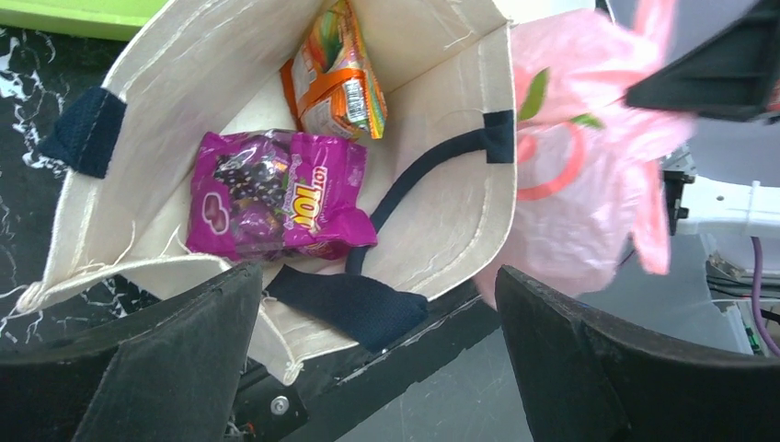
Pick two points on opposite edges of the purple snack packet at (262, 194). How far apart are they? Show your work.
Actual size ~ 15.6 cm
Endpoints: (191, 196), (358, 193)
Size in pixels = sqrt((358 - 191)**2 + (196 - 193)**2) = 167 px
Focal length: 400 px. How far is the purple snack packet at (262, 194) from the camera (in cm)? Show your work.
Distance from the camera = focal length * actual size / size in pixels = 400 * 15.6 / 167 = 37.4 cm
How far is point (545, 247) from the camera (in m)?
0.321
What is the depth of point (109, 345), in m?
0.072
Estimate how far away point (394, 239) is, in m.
0.359
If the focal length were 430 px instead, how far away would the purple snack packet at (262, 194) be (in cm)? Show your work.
Distance from the camera = focal length * actual size / size in pixels = 430 * 15.6 / 167 = 40.2 cm
